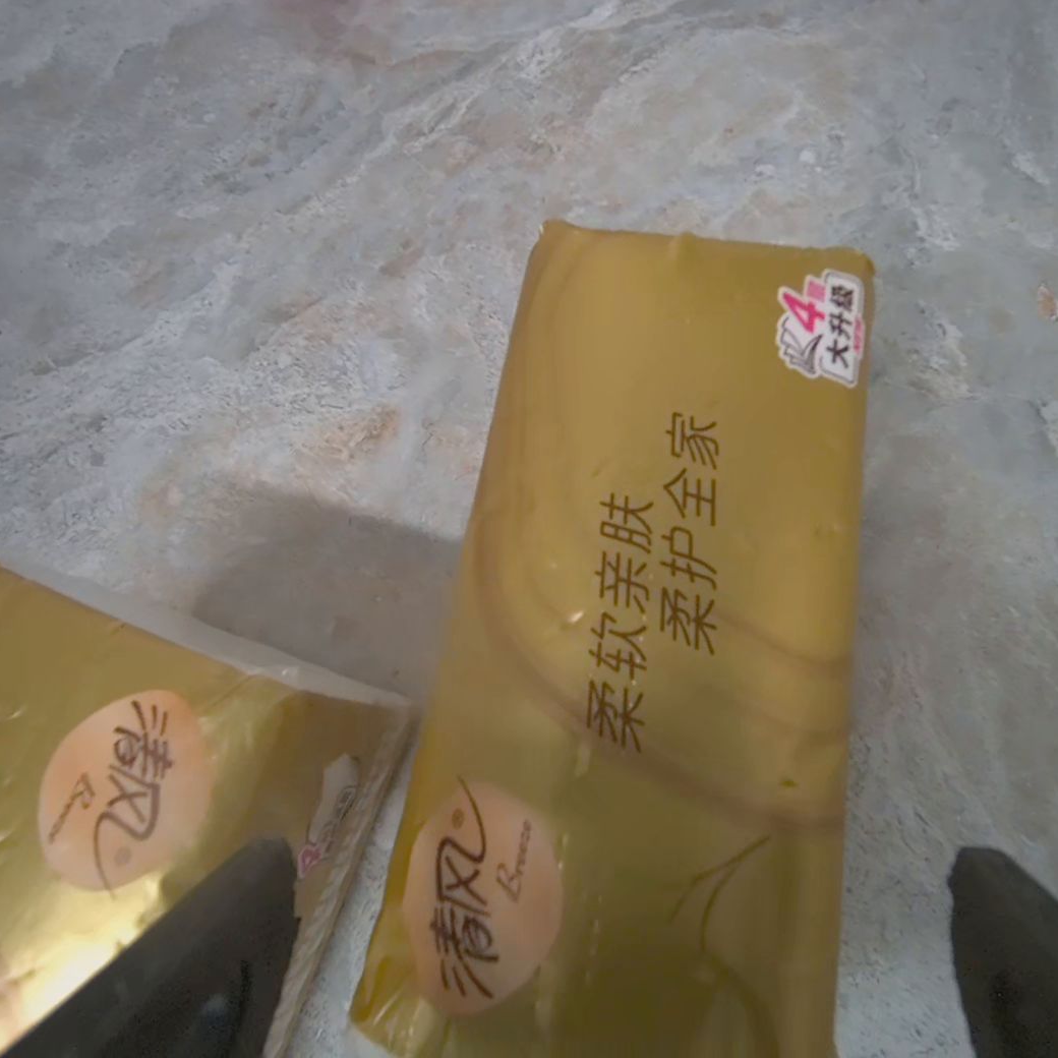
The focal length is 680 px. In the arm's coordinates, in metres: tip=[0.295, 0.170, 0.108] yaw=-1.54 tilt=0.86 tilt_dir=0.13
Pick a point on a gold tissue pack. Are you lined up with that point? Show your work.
Gold tissue pack: pixel (616, 869)
Where the gripper would land if lowered vertically: (632, 862)
Gap right in the image ~ -0.002 m
Gap up in the image ~ -0.001 m
Image right, in the arm's axes = (cos(yaw), sin(yaw)) = (cos(-1.54), sin(-1.54)) = (0.031, -1.000)
Image up, in the arm's axes = (-sin(yaw), cos(yaw)) = (1.000, 0.031)
Move = gap right * image right + gap up * image up = -0.002 * (0.031, -1.000) + (-0.001) * (1.000, 0.031) = (-0.001, 0.002) m
New position = tip + move = (0.295, 0.170) + (-0.001, 0.002) = (0.294, 0.172) m
Length of the move = sqrt((-0.001)**2 + 0.002**2) = 0.002 m
Lined up (within 0.02 m)? 0.002 < 0.02, so yes
